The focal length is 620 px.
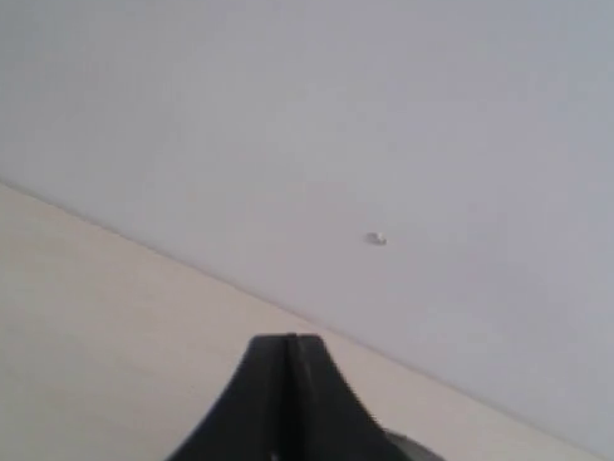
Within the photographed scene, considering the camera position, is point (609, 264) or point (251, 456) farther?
point (609, 264)

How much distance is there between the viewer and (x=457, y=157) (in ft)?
2.172

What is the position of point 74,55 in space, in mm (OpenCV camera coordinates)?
(-238, -179, 624)

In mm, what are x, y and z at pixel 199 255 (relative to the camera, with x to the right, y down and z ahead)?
(-125, 29, 709)

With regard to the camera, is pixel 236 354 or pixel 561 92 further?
pixel 561 92

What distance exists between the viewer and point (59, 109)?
64.6cm

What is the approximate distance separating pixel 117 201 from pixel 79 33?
0.182 metres

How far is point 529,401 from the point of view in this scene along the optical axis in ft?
2.552

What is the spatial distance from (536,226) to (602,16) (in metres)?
0.221

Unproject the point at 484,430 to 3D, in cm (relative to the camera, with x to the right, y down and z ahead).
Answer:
(19.7, 22.2, 70.8)

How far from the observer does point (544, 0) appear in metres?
0.601

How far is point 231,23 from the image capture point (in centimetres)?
61.1

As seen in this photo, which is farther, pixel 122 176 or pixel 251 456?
pixel 122 176

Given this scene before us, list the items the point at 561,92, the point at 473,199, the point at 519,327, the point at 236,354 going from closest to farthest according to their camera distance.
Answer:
the point at 236,354 < the point at 561,92 < the point at 473,199 < the point at 519,327

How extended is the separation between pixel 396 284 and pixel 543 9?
1.062 feet

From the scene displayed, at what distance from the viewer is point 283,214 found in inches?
27.11

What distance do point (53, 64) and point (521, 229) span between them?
0.529m

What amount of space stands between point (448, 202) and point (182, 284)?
0.301 meters

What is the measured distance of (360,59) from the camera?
624 millimetres

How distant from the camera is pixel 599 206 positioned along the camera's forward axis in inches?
26.83

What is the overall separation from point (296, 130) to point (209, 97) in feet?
0.322

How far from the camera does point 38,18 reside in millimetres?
611

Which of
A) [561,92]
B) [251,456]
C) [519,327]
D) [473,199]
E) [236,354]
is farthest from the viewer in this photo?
[519,327]
